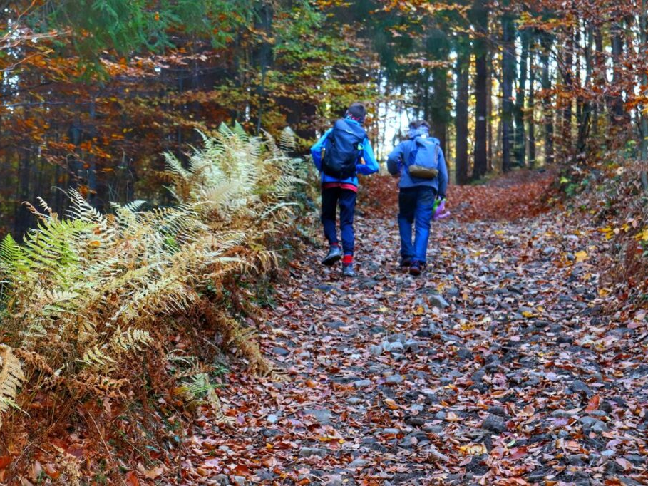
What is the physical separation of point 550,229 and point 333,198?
4633 mm

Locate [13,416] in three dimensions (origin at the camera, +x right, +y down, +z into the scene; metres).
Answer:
(-1.75, 0.98, 3.88)

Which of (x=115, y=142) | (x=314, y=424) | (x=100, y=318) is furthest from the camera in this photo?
(x=115, y=142)

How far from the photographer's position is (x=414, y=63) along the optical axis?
22.8 m

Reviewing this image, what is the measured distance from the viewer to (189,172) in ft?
31.3

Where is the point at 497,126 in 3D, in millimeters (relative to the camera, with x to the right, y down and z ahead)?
(12195, -8203, 48437)

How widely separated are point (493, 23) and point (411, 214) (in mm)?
18150

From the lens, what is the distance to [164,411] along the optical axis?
516 centimetres

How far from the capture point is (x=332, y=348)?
24.3ft

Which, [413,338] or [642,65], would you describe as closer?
[413,338]

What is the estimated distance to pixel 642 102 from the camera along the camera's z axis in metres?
8.81

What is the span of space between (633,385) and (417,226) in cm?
475

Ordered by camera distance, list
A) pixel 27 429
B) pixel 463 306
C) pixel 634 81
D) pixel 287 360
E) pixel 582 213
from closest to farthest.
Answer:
pixel 27 429 → pixel 287 360 → pixel 463 306 → pixel 634 81 → pixel 582 213

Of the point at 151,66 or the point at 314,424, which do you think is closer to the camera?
the point at 314,424

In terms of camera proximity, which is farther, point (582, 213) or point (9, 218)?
point (9, 218)

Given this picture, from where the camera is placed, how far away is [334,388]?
6.36m

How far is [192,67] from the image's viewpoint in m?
16.6

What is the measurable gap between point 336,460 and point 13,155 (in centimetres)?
1640

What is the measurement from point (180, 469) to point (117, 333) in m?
1.03

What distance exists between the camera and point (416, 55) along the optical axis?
2118cm

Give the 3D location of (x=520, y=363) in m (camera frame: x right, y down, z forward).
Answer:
(1.92, 1.17, 6.73)

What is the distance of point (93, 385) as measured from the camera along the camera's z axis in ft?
13.9

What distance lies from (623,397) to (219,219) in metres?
4.63
